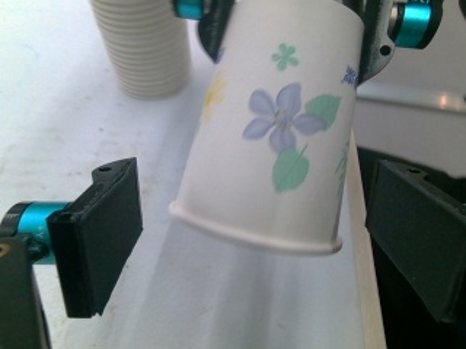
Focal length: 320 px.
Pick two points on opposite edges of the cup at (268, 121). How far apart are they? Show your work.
Physical span ≈ 5.2 cm
Opposite edges: (202, 114), (350, 130)
Span in the image = √((350 - 202)² + (130 - 114)²) = 149 px
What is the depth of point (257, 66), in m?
0.104
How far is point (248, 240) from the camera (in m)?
0.097
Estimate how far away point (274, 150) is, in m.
0.100
